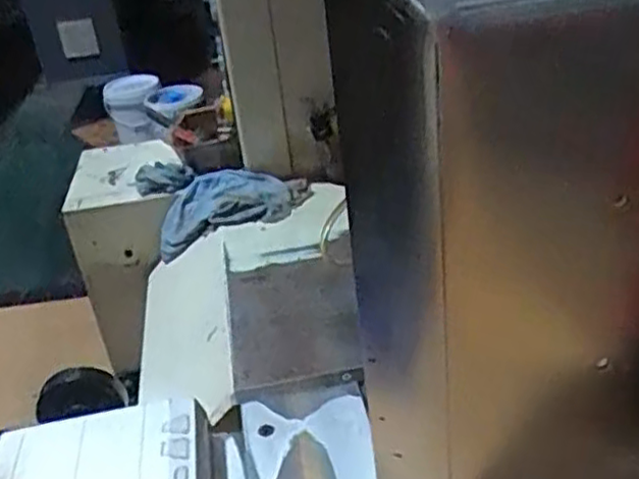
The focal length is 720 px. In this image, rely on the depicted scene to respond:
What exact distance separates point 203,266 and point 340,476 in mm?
642

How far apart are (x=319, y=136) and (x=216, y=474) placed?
2.277ft

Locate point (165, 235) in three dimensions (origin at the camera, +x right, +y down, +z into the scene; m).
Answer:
(-0.307, -0.007, 1.432)

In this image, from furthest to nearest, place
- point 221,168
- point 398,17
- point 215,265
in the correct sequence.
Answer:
1. point 221,168
2. point 215,265
3. point 398,17

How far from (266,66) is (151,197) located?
14.23 inches

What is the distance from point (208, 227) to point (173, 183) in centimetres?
14.8

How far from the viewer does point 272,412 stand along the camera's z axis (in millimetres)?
915

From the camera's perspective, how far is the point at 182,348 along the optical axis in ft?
4.505

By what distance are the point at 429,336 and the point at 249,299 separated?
69.6 centimetres

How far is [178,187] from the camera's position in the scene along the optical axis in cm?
144.3

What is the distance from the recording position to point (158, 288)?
1431 millimetres

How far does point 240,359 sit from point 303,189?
462mm

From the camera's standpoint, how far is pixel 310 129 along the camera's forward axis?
4.348ft

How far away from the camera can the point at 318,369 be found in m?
0.967

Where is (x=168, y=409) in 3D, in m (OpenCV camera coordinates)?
(-0.173, 0.195, 0.824)

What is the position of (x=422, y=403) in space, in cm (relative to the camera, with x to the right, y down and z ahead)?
(7.2, 11.5, 50.3)

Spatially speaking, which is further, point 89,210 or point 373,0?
point 89,210

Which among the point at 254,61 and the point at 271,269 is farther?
the point at 254,61

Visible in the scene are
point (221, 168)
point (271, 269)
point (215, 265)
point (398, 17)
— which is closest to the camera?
point (398, 17)

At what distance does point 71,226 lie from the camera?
1.517 m

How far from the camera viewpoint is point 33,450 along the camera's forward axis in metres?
0.801

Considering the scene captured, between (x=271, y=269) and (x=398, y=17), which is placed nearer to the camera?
(x=398, y=17)

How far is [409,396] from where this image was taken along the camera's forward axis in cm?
50.9
